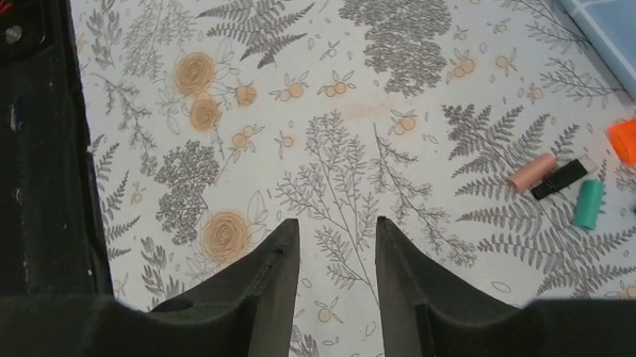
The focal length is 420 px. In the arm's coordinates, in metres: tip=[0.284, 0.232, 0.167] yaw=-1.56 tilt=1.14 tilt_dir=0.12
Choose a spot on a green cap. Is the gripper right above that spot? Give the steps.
Green cap: at (588, 207)
Spot straight below the gripper: (387, 256)
Error right in the picture: about 0.126 m
Error up in the picture: about 0.028 m
Picture right, in the arm's axes = (cos(yaw), sin(yaw)) = (cos(-1.56), sin(-1.56)) = (0.011, -1.000)
Picture up, in the arm's axes = (-sin(yaw), cos(yaw)) = (1.000, 0.011)
Move = error right * picture right + error up * picture up = 0.126 * (0.011, -1.000) + 0.028 * (1.000, 0.011) = (0.029, -0.126) m
Target = tip + move = (0.284, 0.232) + (0.029, -0.126) = (0.313, 0.106) m
Length of the move = sqrt(0.029^2 + (-0.126)^2) = 0.129 m
Lined up (within 0.02 m)? 0.129 >= 0.02, so no
